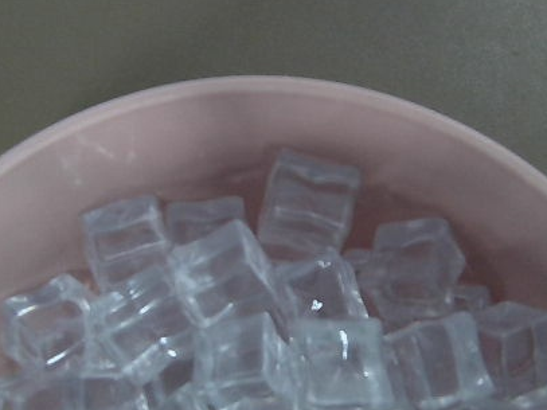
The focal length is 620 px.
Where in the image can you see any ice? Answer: (333, 374)
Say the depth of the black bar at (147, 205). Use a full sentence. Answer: I don't see any black bar in this image.
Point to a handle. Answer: I can't tell, because I don't see any handle.
